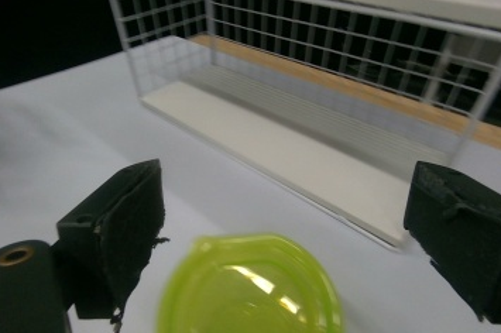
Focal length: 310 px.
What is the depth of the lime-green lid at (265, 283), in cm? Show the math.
True span: about 9.9 cm
Edges: (168, 283), (330, 283)
Span in pixels = 330 - 168 = 162 px
Depth = focal length * true span / span in pixels = 310 * 9.9 / 162 = 18.9 cm
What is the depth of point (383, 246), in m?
0.276
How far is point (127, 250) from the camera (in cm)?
7.4
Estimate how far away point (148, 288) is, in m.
0.248
